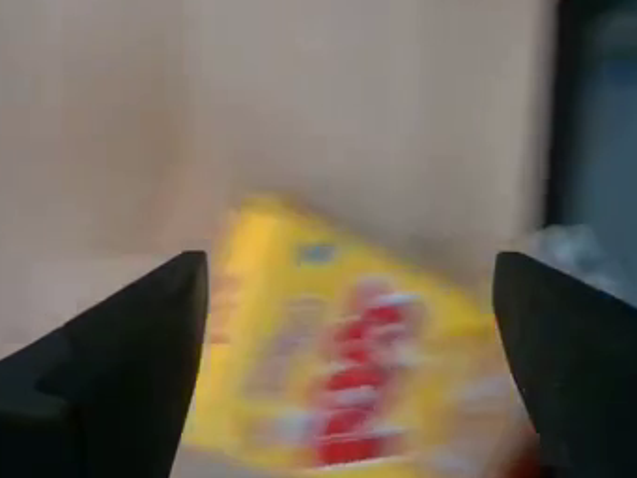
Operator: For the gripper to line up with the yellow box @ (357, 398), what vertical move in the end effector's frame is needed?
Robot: 72 mm down
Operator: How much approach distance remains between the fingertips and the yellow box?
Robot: 55 mm
